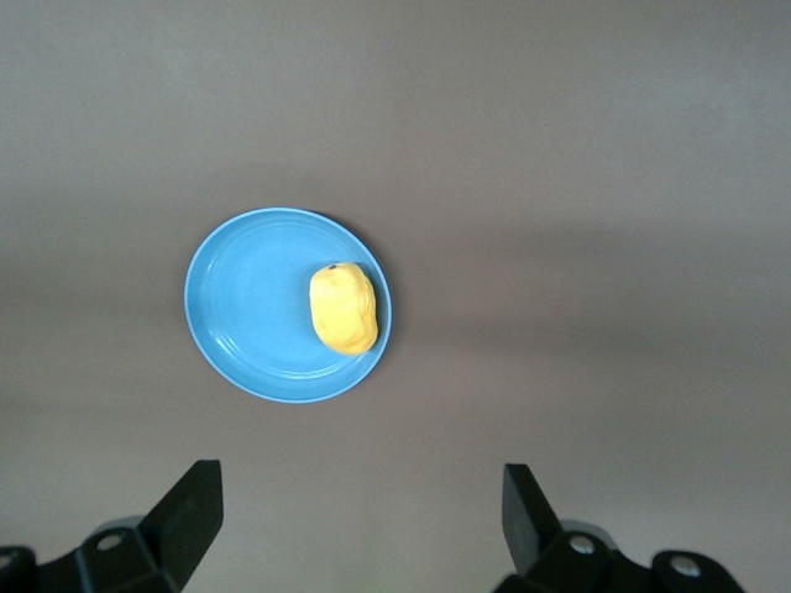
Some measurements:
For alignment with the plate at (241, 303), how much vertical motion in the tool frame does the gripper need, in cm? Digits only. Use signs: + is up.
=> 1.9
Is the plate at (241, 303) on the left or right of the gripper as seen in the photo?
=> left
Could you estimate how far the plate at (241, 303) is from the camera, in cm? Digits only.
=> 47.2
